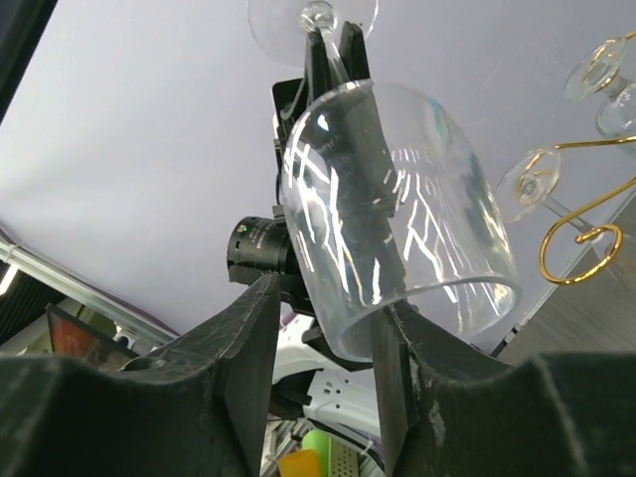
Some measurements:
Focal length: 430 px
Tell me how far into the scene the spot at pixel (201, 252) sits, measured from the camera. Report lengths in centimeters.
76.7 centimeters.
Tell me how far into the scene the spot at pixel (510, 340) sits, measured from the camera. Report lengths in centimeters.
76.8 centimeters.
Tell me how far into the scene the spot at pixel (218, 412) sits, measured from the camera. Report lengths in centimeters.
7.1 centimeters.
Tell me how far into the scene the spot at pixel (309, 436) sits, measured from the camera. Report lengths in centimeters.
100.1 centimeters.
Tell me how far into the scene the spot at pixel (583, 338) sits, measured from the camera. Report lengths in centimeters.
62.1 centimeters.
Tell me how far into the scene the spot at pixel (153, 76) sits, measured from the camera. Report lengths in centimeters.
68.2 centimeters.
